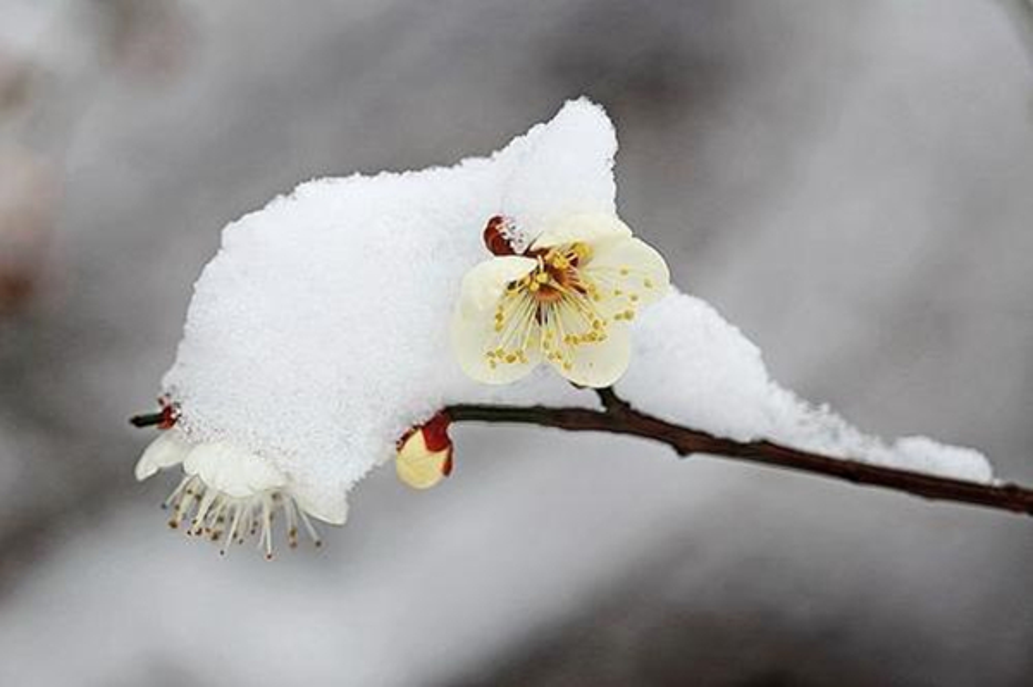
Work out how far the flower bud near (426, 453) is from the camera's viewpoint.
About 0.238 metres.
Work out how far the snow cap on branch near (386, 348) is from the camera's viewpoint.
About 0.243 metres.
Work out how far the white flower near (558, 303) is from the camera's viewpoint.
About 0.240 metres.
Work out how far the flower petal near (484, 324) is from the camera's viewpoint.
About 0.233 metres.
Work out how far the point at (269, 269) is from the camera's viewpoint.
About 0.246 metres.
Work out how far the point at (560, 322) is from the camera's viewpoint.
About 0.239 metres.
